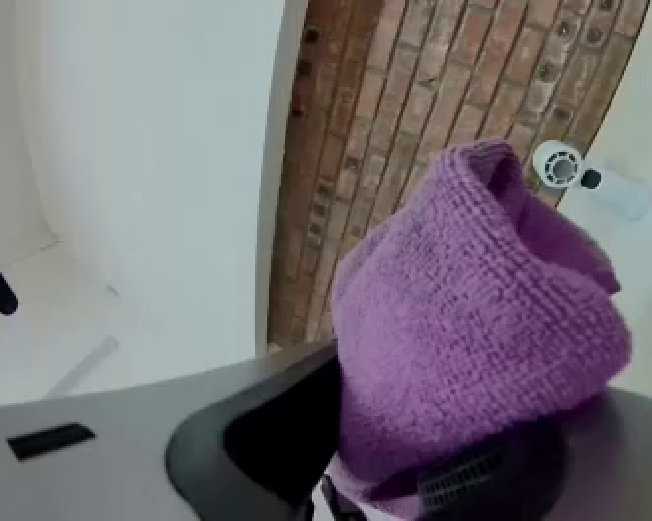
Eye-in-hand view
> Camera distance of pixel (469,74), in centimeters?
48.1 cm.
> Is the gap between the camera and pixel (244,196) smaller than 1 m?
Yes.
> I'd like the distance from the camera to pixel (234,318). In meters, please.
1.091 m.
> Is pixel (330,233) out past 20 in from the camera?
Yes.
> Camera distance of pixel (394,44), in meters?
0.510 m.
